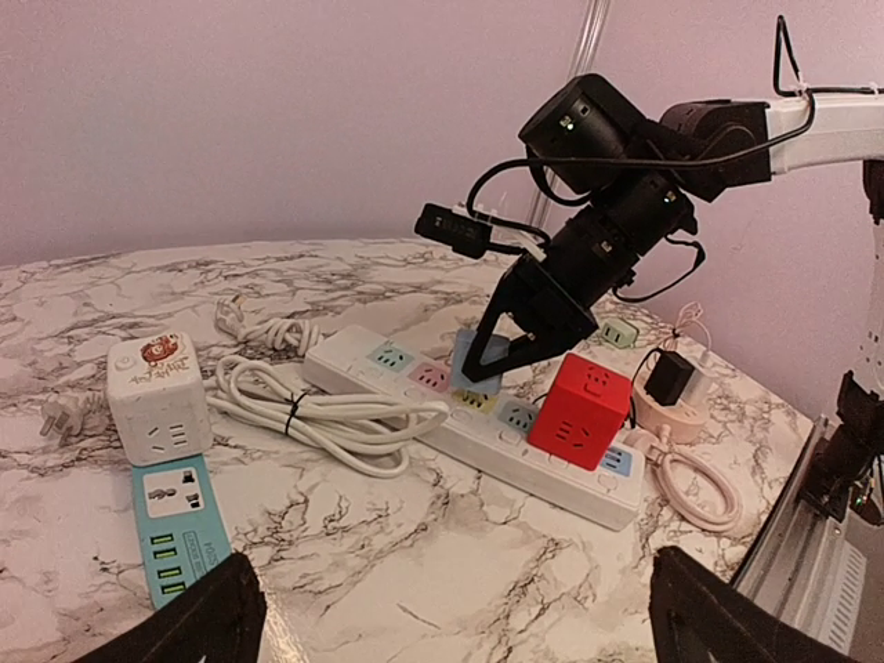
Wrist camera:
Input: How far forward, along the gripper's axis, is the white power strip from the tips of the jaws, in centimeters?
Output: 22.8 cm.
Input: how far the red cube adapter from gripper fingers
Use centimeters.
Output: 25.0 cm.
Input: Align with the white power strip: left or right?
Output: Right.
